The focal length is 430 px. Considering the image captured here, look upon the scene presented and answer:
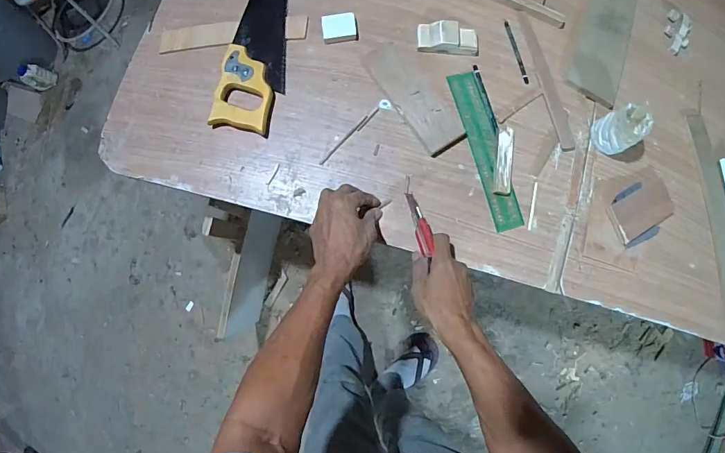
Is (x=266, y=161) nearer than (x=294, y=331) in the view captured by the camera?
No

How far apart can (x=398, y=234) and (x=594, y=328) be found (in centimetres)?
111.9

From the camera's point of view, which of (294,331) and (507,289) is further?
(507,289)

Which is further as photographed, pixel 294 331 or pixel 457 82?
pixel 457 82

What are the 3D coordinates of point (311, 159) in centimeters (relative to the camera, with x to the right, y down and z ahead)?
(-7.6, -9.9, 62.1)

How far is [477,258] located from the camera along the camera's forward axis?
599 millimetres

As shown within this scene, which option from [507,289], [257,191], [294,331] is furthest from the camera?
[507,289]

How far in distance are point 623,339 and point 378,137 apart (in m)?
1.28

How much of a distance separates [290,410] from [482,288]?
1040 mm

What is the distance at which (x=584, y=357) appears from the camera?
1324 millimetres

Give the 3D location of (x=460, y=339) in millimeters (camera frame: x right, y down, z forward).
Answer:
(108, 126, 458)

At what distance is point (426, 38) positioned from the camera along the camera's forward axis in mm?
620

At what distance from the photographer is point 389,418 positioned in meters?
1.05

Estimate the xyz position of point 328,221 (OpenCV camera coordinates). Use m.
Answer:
(-0.042, -0.007, 0.532)

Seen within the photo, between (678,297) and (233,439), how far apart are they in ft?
2.38

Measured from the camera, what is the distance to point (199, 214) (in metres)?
1.39

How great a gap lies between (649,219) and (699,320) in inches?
9.40

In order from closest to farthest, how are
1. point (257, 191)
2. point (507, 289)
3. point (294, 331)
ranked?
point (294, 331), point (257, 191), point (507, 289)

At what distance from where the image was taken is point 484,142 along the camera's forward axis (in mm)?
612

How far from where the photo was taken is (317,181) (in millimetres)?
616

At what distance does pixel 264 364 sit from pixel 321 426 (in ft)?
1.30

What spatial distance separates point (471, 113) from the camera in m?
0.62

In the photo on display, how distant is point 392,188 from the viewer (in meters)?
0.61
